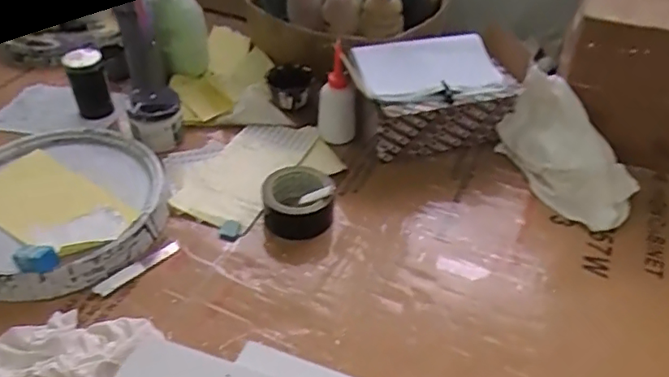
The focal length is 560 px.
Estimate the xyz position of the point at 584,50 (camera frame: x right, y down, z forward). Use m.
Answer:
(0.338, -0.186, 0.758)

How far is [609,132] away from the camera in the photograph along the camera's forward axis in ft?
2.672

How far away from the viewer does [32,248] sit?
64.2cm

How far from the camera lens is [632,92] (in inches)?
30.53

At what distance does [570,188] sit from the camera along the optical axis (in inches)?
30.46

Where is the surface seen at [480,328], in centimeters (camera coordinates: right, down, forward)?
(16.6, 15.9, 63.8)

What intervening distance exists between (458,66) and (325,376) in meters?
0.559

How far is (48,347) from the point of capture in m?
0.575

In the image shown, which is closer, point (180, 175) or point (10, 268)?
point (10, 268)

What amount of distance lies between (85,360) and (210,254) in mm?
199

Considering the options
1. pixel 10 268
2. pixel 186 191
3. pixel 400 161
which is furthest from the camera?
pixel 400 161

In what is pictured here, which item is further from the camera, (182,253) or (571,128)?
(571,128)

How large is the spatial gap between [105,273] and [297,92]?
37.4 centimetres

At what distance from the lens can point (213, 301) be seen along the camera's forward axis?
65.1cm

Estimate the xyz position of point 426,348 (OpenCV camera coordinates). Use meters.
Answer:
(0.101, 0.176, 0.618)

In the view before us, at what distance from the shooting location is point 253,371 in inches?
15.09

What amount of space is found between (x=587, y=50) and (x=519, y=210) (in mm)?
234

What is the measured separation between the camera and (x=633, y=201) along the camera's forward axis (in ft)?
2.523

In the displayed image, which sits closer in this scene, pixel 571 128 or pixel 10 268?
pixel 10 268

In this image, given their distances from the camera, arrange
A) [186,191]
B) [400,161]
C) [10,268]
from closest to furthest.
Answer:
1. [10,268]
2. [186,191]
3. [400,161]

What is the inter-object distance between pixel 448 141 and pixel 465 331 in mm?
309

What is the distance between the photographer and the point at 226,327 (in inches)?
24.53

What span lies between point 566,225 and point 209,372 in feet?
1.818
